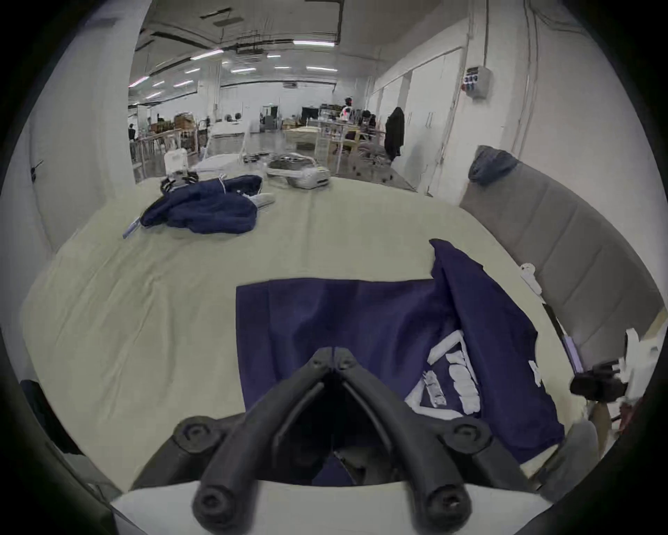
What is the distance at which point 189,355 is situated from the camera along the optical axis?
0.20 metres

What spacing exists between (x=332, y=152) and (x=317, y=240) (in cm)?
397.6

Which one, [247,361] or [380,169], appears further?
[380,169]

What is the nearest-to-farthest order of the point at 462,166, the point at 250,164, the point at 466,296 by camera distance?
1. the point at 466,296
2. the point at 462,166
3. the point at 250,164

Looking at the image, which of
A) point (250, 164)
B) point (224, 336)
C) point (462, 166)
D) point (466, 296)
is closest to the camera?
point (224, 336)

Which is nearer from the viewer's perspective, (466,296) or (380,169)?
(466,296)

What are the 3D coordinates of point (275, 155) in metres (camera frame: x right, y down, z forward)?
(-1.176, -2.250, 3.421)

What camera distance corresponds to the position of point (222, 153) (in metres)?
1.43

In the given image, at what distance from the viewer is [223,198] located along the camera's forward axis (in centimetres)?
46.6

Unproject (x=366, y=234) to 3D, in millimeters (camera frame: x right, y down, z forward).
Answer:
(84, -87, 504)

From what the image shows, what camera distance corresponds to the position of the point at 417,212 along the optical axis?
714mm

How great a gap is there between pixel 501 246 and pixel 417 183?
2.48 meters

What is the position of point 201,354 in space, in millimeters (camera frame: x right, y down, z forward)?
(-179, 115, 212)

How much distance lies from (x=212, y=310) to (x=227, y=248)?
162 mm

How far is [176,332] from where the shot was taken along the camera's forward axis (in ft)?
0.73

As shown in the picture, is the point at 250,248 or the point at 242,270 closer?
the point at 242,270

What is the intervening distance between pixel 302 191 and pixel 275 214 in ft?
0.71

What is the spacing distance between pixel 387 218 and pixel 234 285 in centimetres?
49.0

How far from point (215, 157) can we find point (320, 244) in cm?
164.8

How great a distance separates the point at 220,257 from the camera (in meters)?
0.36

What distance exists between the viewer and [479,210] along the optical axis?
0.81 meters

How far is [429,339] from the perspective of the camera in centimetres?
26.4

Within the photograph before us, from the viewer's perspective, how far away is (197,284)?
298 millimetres
